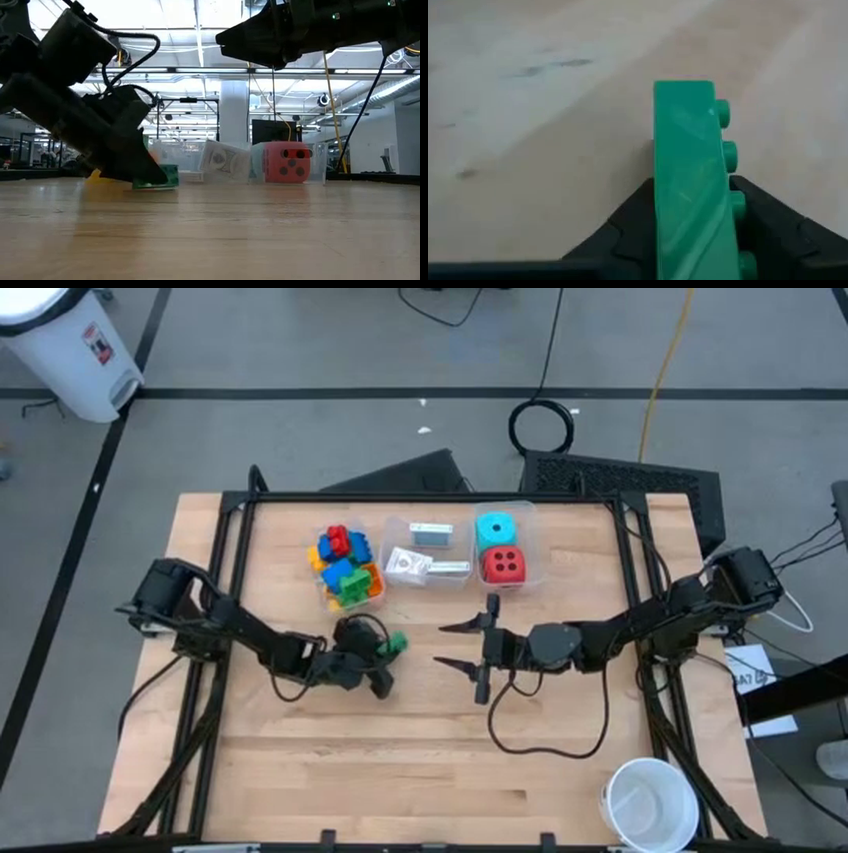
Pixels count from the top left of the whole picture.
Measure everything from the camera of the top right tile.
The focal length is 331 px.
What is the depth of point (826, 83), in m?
0.18
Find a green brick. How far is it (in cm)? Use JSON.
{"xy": [688, 193], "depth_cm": 8.3}
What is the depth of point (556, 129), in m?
0.12
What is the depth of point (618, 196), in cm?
11.5
